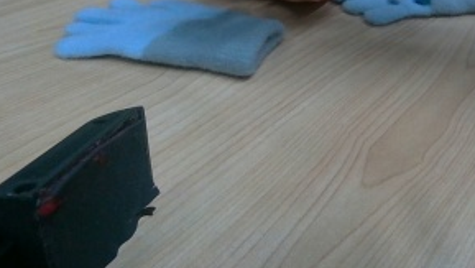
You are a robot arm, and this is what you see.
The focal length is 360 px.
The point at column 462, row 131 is 0.0 cm above the table.
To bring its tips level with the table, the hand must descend 4.5 cm.
